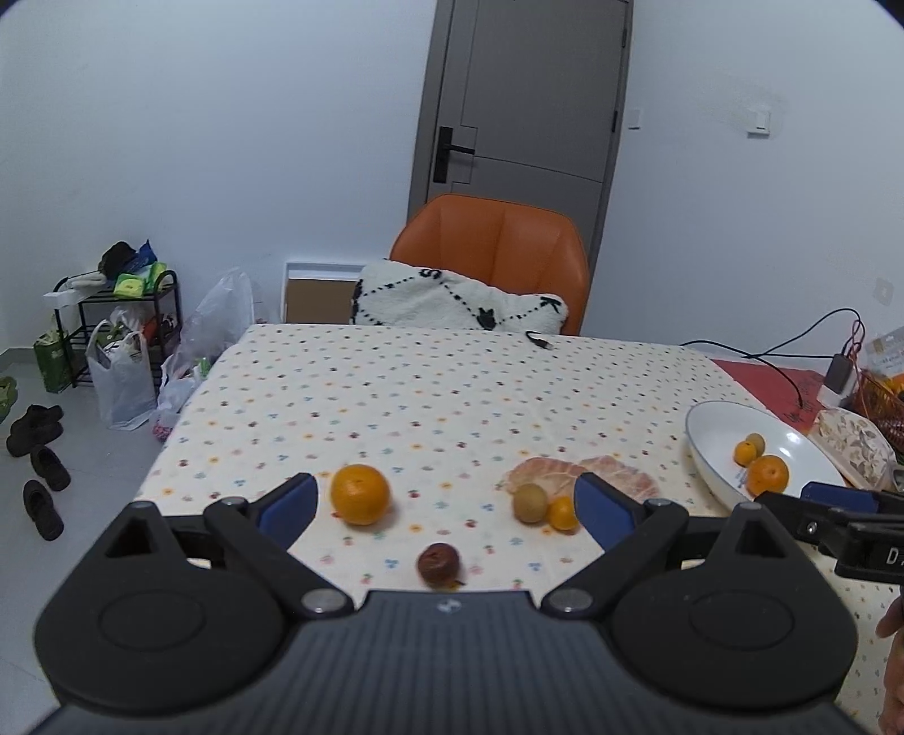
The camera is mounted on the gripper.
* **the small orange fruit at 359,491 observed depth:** 240 mm
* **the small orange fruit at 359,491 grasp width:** 37 mm
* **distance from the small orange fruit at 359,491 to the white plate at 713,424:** 355 mm
